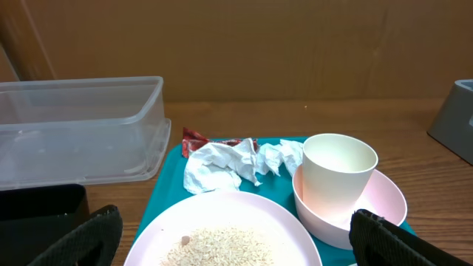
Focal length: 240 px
Depth-wise, along the approach, the bowl seen at (381, 199) lies in front of the fingers by 14.6 cm.
Depth-wise, along the approach, the rice-strewn plate seen at (235, 209) lies in front of the fingers by 15.3 cm.
Depth-wise, along the approach, the teal tray seen at (170, 193) lies in front of the fingers by 19.1 cm.
